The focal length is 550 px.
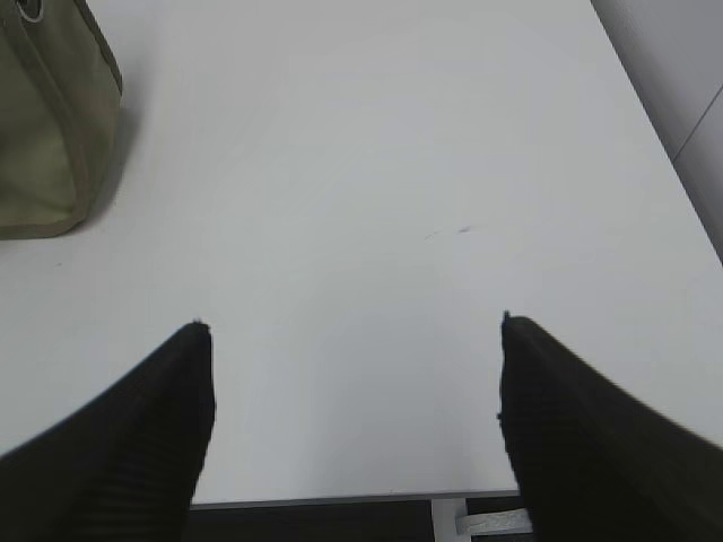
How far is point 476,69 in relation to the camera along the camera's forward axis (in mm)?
534

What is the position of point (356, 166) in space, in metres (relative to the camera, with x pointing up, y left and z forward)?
(0.070, 0.006, 0.463)

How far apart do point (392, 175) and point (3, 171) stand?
0.28m

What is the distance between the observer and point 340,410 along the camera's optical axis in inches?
13.69

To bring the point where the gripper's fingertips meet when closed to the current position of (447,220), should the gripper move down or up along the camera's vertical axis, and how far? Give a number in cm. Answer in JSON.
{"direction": "up", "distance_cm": 4.9}

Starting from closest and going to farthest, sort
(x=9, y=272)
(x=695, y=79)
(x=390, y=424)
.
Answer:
(x=390, y=424), (x=9, y=272), (x=695, y=79)

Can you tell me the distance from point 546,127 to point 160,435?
0.46m

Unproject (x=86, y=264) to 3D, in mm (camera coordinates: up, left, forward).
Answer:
(-10, 203, 408)

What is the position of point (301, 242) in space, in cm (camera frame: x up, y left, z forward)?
(0.6, 4.8, 42.0)

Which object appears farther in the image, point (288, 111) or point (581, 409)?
point (288, 111)

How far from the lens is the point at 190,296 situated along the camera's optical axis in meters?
0.39

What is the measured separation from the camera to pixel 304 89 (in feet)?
1.70

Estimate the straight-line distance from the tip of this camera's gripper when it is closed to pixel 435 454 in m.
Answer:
0.24

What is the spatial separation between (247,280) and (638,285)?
0.918 feet

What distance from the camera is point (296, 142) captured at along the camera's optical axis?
18.84 inches

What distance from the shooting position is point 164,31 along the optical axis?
0.57 meters

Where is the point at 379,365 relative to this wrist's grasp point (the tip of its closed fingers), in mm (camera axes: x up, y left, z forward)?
(-50, -11, 243)

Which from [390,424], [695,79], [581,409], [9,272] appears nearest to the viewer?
[581,409]

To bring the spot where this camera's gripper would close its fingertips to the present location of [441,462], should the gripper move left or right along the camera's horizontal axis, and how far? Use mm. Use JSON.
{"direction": "right", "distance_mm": 47}

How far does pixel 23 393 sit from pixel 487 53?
48.1 centimetres

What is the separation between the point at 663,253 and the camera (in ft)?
1.35

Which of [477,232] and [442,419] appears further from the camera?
[477,232]

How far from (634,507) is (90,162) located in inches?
17.18

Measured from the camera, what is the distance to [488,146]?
476 millimetres

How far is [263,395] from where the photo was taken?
1.159 feet

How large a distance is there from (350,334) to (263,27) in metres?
0.36
